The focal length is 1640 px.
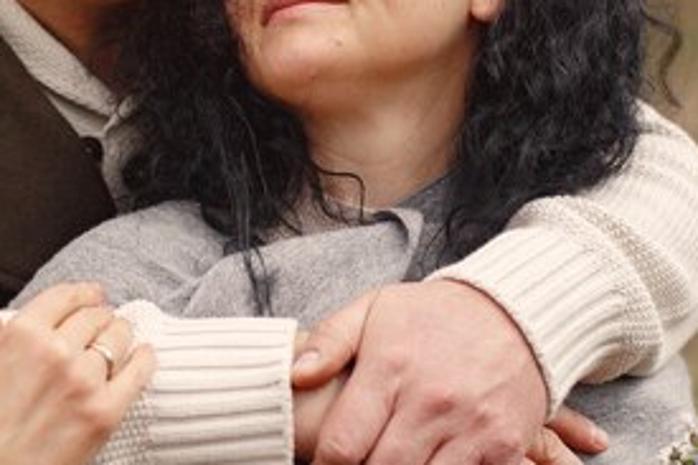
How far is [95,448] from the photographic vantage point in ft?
5.84

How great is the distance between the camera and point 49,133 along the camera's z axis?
2394mm

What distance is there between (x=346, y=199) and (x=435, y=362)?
0.46 meters

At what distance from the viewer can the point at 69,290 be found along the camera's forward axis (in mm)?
1851

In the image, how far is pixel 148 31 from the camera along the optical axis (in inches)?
96.2

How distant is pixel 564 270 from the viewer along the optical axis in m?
2.04

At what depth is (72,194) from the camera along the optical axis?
241 centimetres

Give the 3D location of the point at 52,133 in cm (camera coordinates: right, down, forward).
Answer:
(-44, -15, 240)

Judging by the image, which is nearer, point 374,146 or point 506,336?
point 506,336

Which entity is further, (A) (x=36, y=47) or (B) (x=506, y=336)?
(A) (x=36, y=47)

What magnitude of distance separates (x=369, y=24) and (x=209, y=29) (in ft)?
0.99

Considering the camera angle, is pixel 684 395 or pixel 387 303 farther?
pixel 684 395

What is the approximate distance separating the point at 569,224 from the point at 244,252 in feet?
1.39

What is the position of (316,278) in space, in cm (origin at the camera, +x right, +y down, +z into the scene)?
(-4, 6, 213)

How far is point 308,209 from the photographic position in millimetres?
2308

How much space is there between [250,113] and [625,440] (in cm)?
70

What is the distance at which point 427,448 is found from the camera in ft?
6.19

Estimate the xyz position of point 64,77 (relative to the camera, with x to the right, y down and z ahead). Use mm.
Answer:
(-436, -237, 2484)

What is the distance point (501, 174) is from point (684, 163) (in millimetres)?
283

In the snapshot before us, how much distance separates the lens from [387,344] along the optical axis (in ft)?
6.24

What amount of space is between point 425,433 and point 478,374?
92mm
